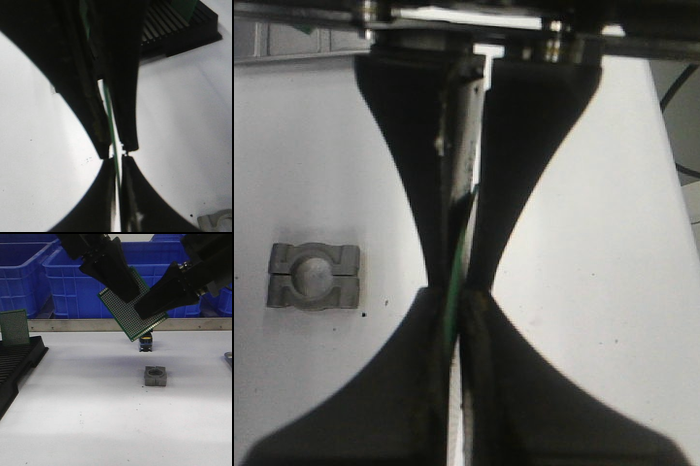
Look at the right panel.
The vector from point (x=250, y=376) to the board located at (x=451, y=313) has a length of 22 centimeters.
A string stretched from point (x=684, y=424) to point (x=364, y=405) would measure 27 centimeters.
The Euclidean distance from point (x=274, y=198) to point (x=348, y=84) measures 10 centimeters.
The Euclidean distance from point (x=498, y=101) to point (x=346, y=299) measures 21 centimeters.
